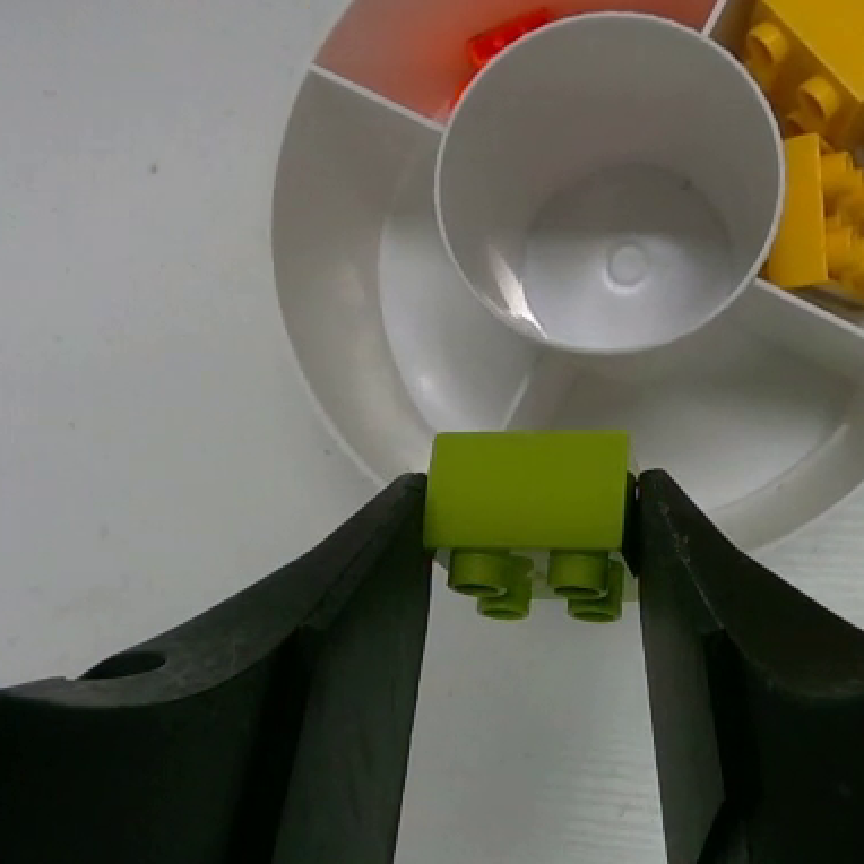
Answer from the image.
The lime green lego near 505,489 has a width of 1.8 centimetres.
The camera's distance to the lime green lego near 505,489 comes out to 13.4 centimetres.
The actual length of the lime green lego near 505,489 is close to 3.0 centimetres.
